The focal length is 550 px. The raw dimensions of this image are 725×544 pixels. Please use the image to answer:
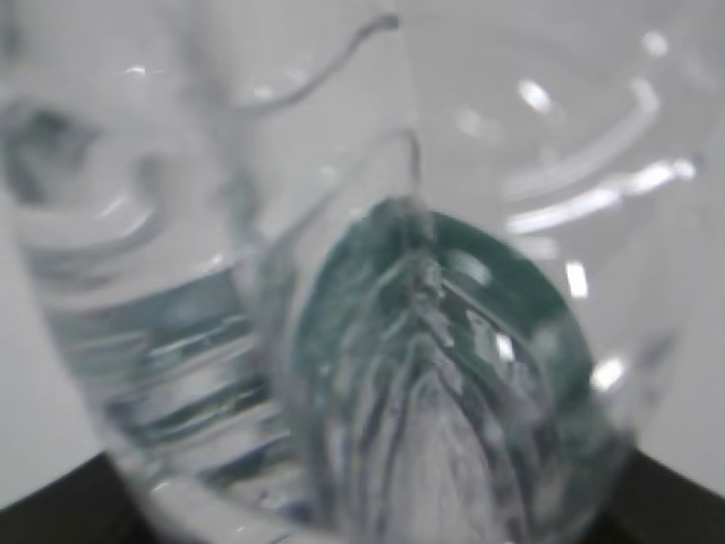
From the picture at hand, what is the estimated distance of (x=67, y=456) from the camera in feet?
1.05

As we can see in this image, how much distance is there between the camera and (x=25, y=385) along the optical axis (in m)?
0.30

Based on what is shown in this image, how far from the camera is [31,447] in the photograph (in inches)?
11.71

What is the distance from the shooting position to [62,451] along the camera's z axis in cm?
31.7

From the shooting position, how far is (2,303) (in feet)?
0.94
